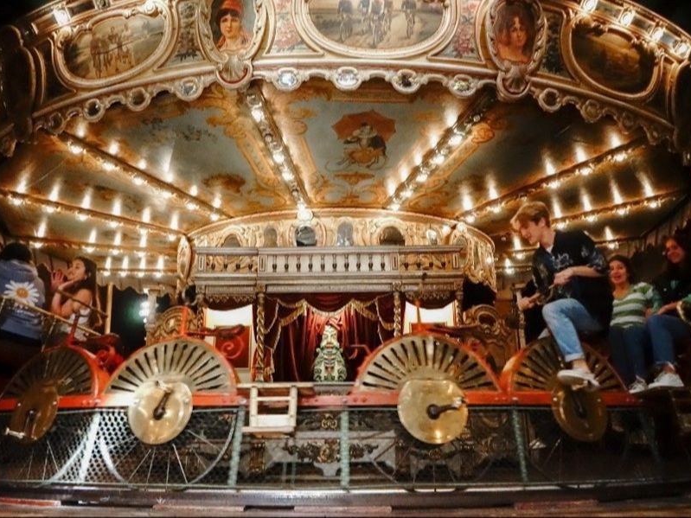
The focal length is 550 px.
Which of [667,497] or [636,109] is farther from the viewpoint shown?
[636,109]

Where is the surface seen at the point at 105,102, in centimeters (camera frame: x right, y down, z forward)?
(-306, -199, 691)

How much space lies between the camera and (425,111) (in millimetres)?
7753

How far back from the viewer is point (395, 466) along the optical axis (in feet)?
14.0

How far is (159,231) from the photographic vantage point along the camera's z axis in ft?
38.6

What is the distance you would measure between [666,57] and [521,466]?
5.34 metres

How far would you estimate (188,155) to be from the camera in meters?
8.99

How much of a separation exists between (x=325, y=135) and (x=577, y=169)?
14.1 ft

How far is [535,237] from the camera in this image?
521 centimetres

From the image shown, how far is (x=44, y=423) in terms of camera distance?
14.6ft

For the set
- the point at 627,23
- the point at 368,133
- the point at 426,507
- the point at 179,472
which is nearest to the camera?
the point at 426,507

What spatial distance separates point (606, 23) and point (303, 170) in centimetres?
504

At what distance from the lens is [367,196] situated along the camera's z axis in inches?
422

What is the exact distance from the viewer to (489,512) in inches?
143

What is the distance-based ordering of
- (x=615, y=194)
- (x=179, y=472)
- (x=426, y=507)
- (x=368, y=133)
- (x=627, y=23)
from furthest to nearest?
(x=615, y=194) → (x=368, y=133) → (x=627, y=23) → (x=179, y=472) → (x=426, y=507)

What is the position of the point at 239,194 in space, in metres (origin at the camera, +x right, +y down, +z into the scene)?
(-2.05, -1.25, 10.52)

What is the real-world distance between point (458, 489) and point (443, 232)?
7.90 m

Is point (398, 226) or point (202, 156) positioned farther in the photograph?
point (398, 226)

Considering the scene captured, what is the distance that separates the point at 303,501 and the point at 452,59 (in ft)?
17.2

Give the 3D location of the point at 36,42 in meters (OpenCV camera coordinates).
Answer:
(-3.67, -2.57, 6.43)

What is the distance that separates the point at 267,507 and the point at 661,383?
10.6 feet

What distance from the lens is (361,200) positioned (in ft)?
35.7

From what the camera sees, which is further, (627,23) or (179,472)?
(627,23)
